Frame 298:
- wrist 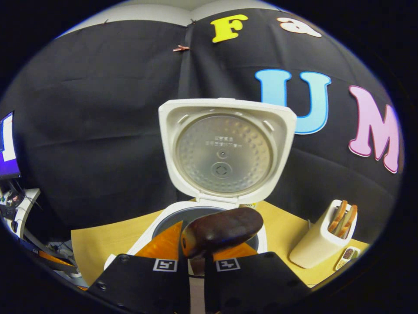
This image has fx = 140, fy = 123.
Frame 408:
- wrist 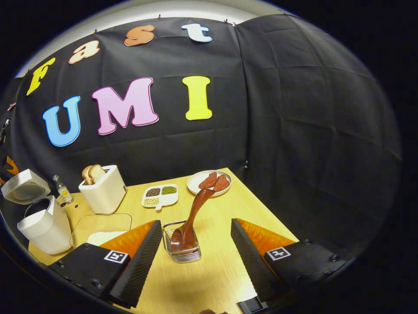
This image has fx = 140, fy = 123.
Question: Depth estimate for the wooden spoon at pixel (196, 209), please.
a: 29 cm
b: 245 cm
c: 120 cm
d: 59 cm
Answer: a

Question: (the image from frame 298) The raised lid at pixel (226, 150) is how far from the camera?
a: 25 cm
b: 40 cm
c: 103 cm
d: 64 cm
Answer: a

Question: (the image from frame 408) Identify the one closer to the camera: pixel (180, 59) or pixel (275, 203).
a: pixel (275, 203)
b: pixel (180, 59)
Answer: b

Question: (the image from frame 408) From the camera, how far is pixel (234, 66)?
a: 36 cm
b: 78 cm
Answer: b

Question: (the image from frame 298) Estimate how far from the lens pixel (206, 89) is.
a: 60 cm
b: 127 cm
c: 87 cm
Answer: a

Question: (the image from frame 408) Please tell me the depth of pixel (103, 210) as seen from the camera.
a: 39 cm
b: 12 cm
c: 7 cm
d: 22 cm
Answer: a

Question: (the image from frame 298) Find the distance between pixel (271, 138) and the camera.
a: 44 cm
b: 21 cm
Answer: b

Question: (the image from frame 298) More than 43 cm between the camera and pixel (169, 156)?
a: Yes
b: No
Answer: b

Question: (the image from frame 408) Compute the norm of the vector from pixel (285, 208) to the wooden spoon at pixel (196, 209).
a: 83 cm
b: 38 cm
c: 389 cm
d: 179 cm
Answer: a

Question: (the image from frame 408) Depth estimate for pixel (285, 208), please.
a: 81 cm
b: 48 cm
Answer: a

